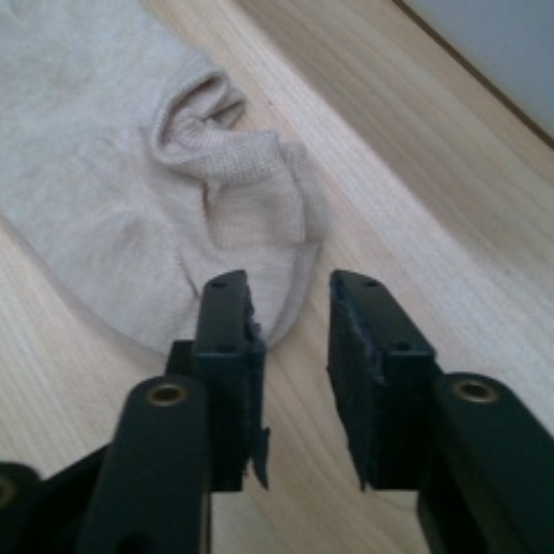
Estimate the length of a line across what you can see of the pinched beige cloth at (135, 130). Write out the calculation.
Physical span ~ 8.5 cm
Endpoints: (26, 240), (206, 61)
Span in pixels = sqrt((206 - 26)**2 + (240 - 61)**2) = 254 px
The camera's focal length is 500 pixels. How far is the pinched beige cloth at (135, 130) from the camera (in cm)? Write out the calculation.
Distance = focal length * physical span / span in pixels = 500 * 8.5 / 254 = 16.7 cm
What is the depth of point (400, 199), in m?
0.160
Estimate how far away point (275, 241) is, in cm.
15.7
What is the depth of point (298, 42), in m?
0.179
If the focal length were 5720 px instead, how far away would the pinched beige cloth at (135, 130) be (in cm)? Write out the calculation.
Distance = focal length * physical span / span in pixels = 5720 * 8.5 / 254 = 191.4 cm
